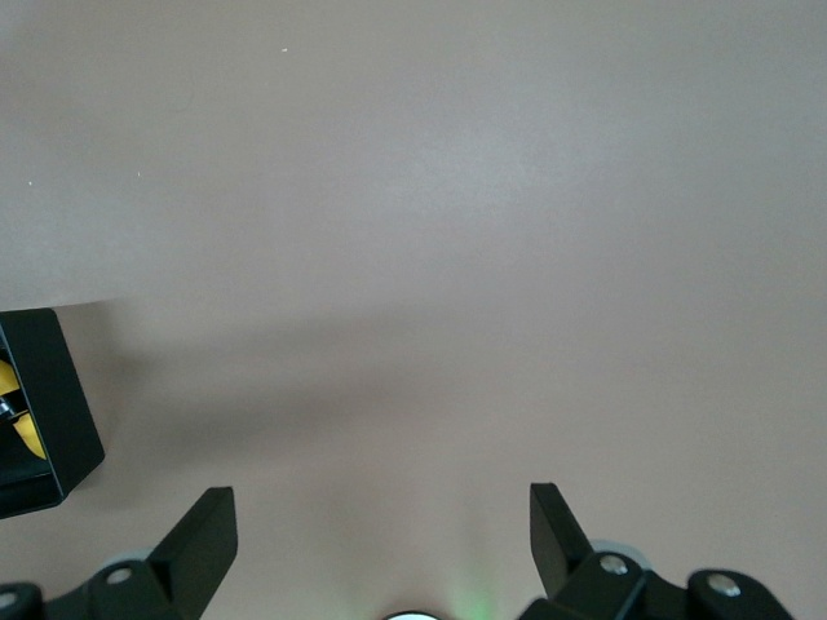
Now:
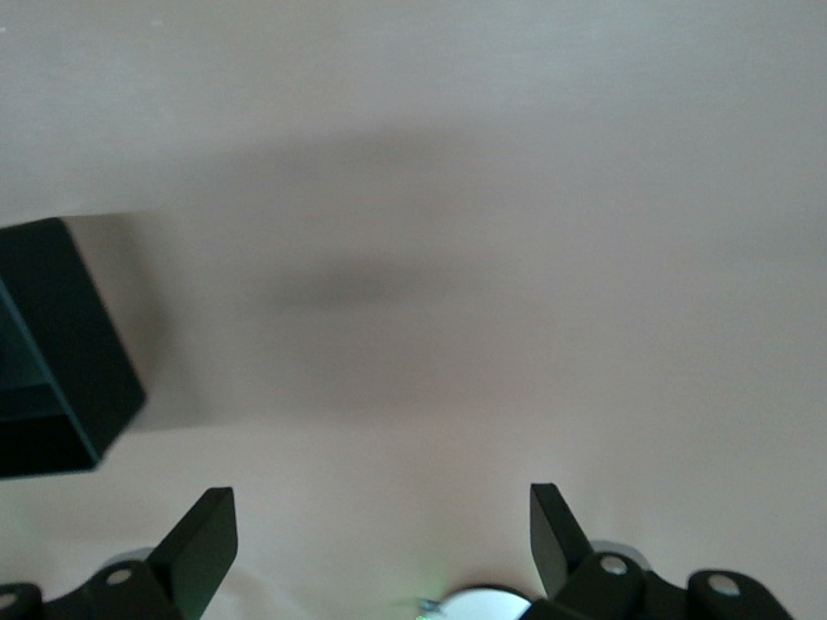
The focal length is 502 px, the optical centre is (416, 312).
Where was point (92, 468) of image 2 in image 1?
[58, 503]
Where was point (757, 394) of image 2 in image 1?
[576, 398]
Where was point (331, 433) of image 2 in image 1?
[262, 470]
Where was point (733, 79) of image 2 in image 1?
[502, 188]
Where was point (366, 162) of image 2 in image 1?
[280, 252]
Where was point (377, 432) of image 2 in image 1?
[300, 464]
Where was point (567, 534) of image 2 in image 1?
on the gripper
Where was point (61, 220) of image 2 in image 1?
[52, 309]
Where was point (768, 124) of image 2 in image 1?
[529, 213]
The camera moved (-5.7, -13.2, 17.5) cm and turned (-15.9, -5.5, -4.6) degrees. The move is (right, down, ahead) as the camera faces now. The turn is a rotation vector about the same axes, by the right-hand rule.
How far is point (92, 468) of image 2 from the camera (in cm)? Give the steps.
Same point in image 1: (58, 503)
Lens distortion: small
Without the rotation = (58, 503) rotated by (15.9, 5.5, 4.6) degrees = (135, 325)
Disparity in y = 325 - 468 = -143 px
Pixels from centre = 325 - 312 = 13 px
Depth = (focal length × move down - pixels from centre × move ahead) / disparity = (502 × (-13.2) - 13 × 17.5) / (-143) = (-6626.4 - 227.5) / (-143) = -6853.9 / (-143) = 47.9 cm
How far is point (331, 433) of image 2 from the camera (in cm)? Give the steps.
Same point in image 1: (262, 470)
Lens distortion: small
Without the rotation = (262, 470) rotated by (15.9, 5.5, 4.6) degrees = (313, 314)
Disparity in y = 314 - 433 = -119 px
Pixels from centre = 314 - 312 = 2 px
Depth = (focal length × move down - pixels from centre × move ahead) / disparity = (502 × (-13.2) - 2 × 17.5) / (-119) = (-6626.4 - 35) / (-119) = -6661.4 / (-119) = 56.0 cm
